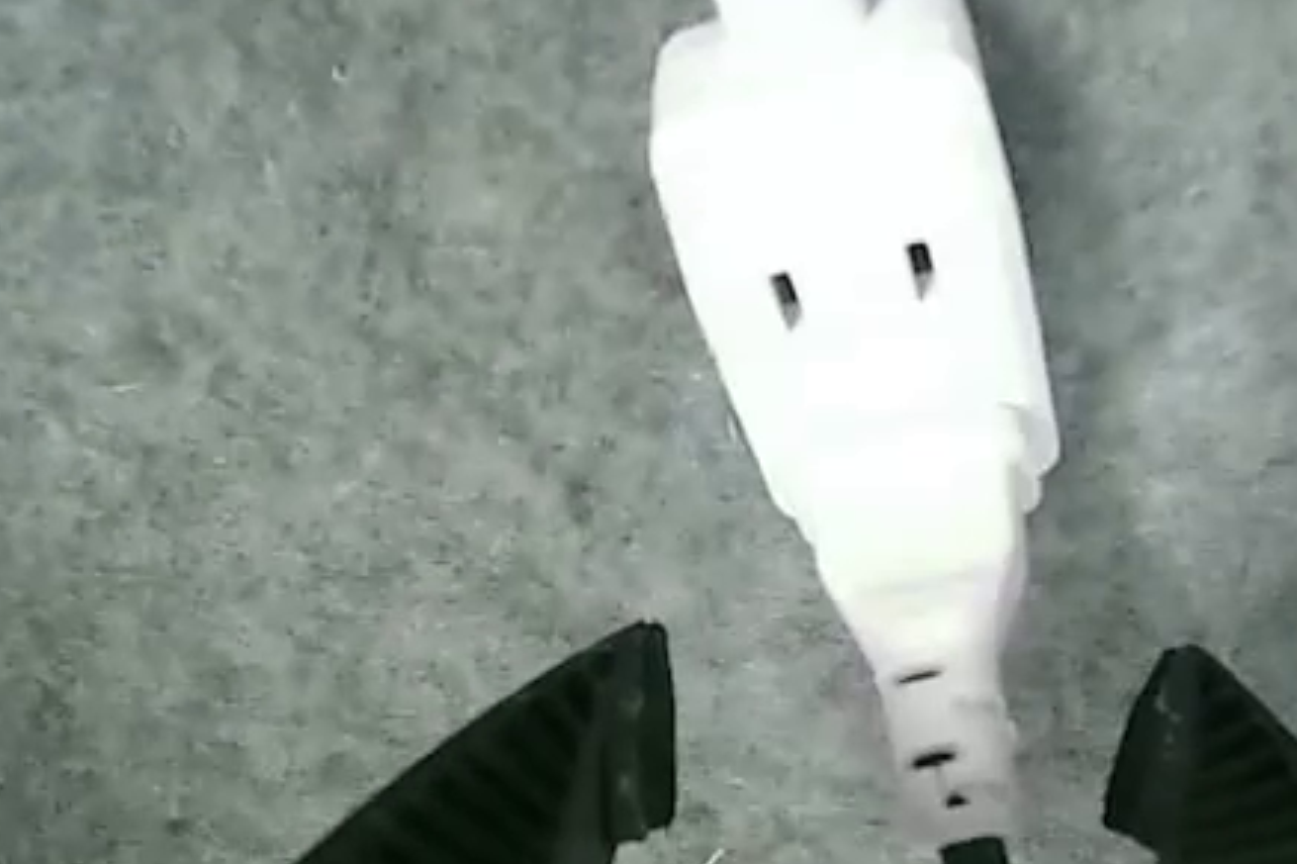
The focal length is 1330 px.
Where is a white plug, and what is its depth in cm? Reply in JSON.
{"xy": [829, 152], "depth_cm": 11.3}
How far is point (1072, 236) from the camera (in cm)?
13.9
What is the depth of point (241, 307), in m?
0.154
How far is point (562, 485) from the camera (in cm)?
16.1
